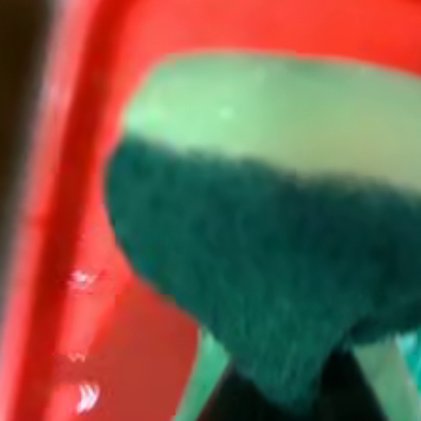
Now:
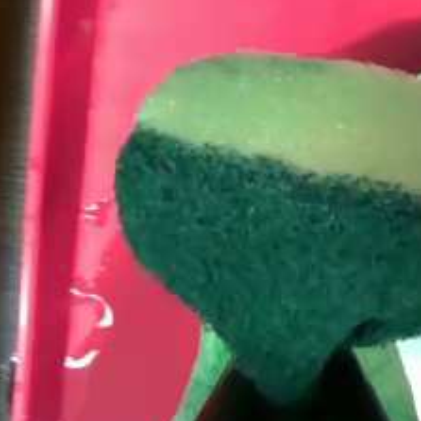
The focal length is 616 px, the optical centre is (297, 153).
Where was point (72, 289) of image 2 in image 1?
[54, 369]
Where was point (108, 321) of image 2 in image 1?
[88, 403]
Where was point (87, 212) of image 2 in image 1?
[79, 282]
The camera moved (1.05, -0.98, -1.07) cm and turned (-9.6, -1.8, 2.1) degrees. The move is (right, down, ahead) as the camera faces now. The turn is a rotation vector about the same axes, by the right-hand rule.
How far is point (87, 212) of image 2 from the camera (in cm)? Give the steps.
Same point in image 1: (79, 282)
Lens distortion: small
Corrected for the turn = (79, 282) rotated by (9.6, 1.8, -2.1) degrees = (108, 183)
Parallax in y = 183 − 212 = -29 px
Pixels from centre = 183 − 153 = 30 px
Depth = (focal length × move down − pixels from centre × move ahead) / parallax = (616 × (-0.98) − 30 × (-1.07)) / (-29) = (-603.68 − (-32.1)) / (-29) = -571.58 / (-29) = 19.7 cm
